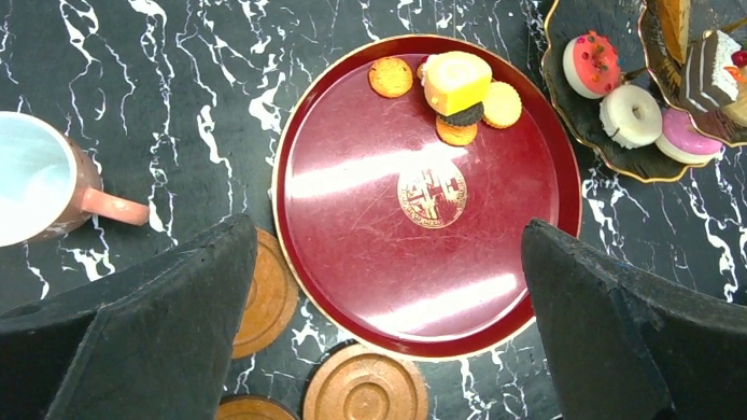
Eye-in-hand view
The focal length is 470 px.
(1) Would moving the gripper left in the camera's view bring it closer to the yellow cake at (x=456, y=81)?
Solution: no
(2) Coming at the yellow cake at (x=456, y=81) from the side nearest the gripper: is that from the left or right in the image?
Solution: left
